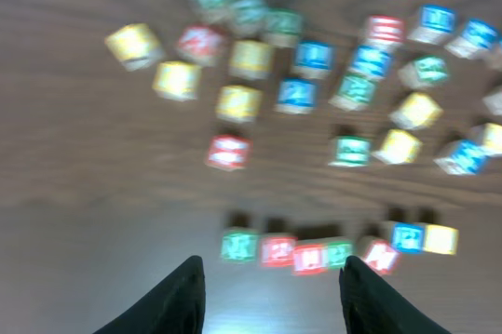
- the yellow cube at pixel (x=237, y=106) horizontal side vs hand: left
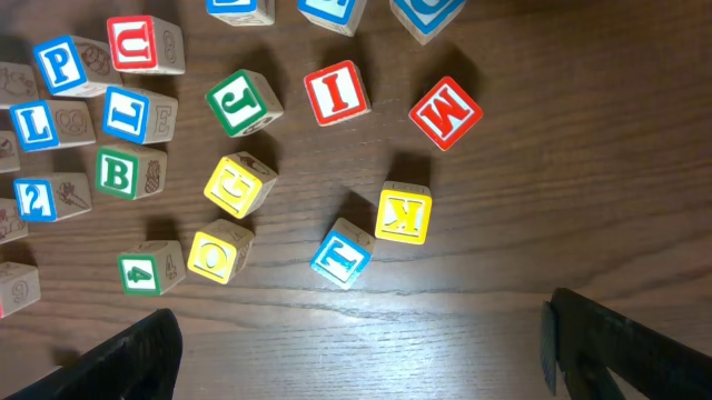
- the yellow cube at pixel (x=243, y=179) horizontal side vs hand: left
